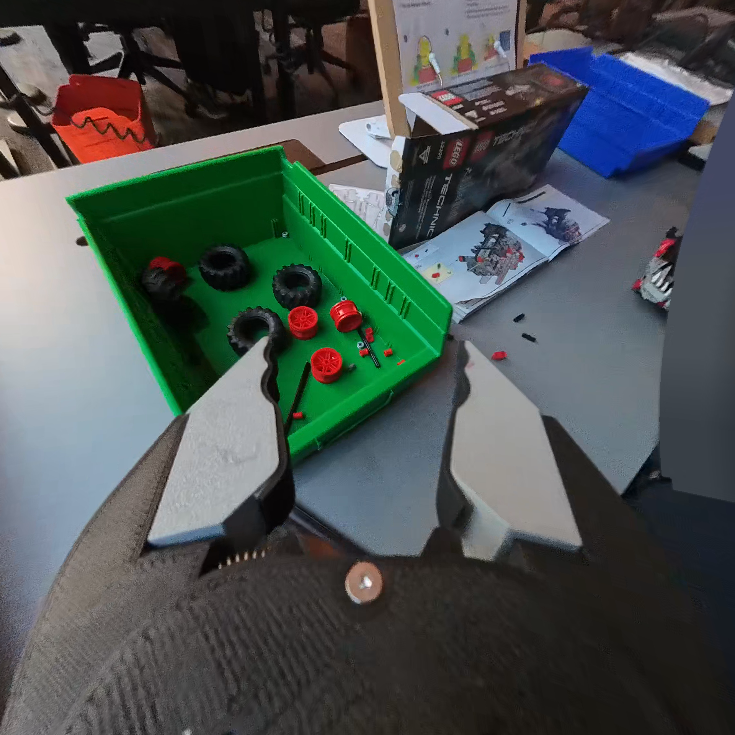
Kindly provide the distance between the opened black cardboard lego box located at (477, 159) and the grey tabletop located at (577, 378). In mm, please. ~289 millimetres
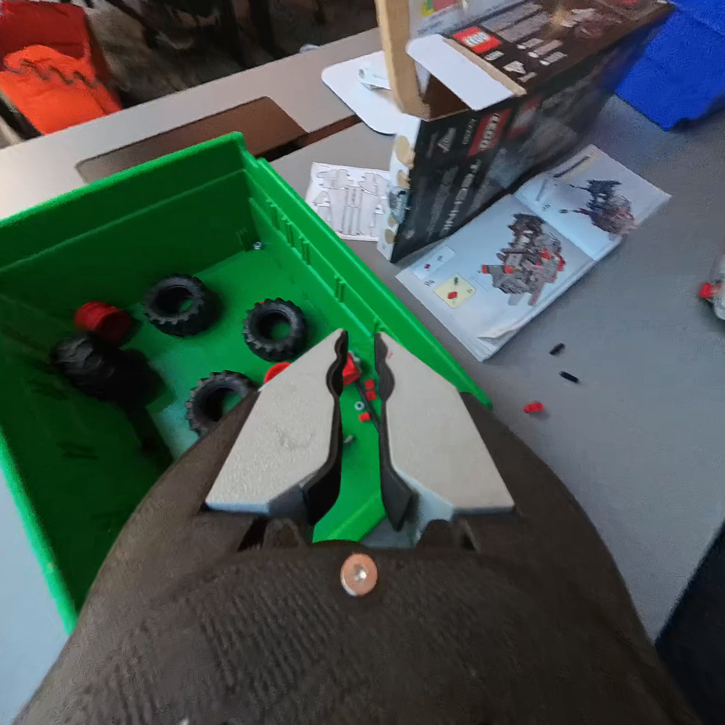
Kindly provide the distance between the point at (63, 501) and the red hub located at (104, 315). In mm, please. ~156 millimetres
